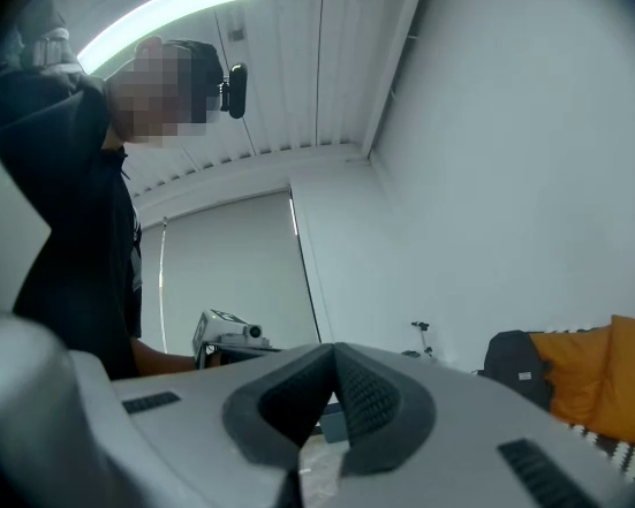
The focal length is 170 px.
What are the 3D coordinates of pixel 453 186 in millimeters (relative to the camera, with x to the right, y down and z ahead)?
(918, -472, 947)

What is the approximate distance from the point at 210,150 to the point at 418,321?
2.678 metres

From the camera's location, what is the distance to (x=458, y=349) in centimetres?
106.2

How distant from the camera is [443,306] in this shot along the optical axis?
48.68 inches

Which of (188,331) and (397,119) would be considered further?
(188,331)

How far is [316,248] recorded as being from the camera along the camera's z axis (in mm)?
1569

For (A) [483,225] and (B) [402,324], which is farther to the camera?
(B) [402,324]

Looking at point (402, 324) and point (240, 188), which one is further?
point (240, 188)

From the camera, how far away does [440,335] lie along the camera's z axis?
48.55 inches

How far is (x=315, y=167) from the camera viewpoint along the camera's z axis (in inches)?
73.66

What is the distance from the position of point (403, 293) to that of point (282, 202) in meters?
1.577

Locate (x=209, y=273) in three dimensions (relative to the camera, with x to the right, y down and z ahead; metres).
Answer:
(-1.126, 0.200, 1.678)

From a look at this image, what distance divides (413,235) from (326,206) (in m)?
0.889

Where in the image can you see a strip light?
[172, 12]

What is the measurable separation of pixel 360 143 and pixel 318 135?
535mm

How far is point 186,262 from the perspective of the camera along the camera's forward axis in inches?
67.64

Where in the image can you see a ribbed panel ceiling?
[327,68]

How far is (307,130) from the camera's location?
1651mm

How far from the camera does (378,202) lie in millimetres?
1722
